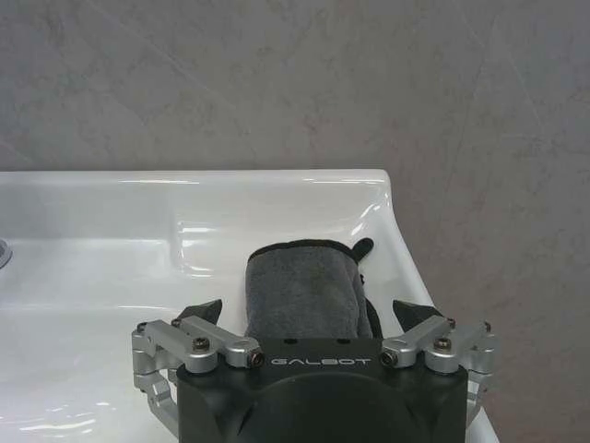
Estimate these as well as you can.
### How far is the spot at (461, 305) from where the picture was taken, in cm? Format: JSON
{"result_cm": 51.8}

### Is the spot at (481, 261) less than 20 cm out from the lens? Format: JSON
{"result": false}

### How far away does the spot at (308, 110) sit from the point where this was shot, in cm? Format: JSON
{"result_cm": 35.2}

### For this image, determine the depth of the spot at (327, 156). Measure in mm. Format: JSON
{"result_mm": 380}

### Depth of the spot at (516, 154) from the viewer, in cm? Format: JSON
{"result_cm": 39.0}

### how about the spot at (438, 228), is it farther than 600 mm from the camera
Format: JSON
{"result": false}

